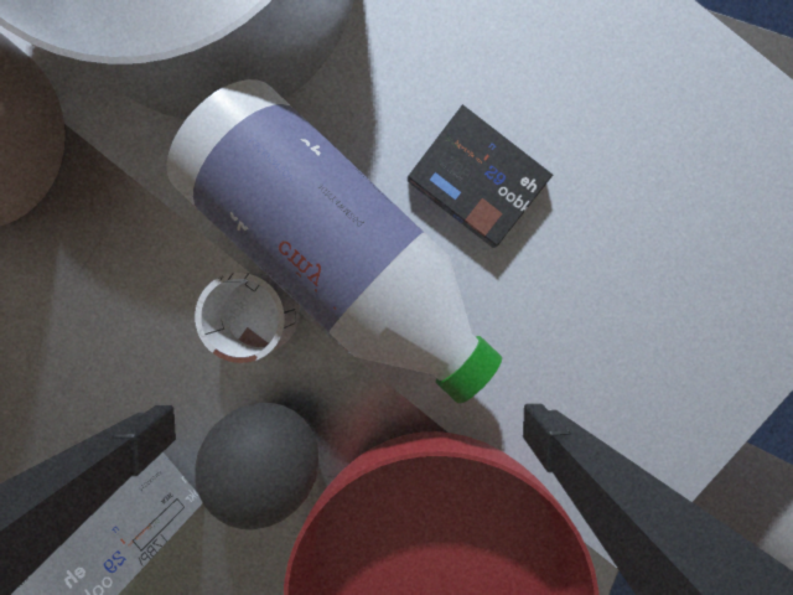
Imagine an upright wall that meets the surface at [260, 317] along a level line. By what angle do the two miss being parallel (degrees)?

90

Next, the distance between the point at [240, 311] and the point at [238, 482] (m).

0.088

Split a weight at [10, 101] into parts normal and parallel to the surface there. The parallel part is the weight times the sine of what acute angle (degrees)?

84

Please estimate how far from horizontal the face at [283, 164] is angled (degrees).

20

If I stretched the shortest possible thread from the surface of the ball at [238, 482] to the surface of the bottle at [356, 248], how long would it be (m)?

0.044

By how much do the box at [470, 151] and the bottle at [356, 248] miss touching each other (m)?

0.020

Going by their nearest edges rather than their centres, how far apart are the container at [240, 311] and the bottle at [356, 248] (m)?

0.004

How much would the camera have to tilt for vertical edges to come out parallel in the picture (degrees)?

86

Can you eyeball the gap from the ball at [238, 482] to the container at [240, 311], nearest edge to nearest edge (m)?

0.021

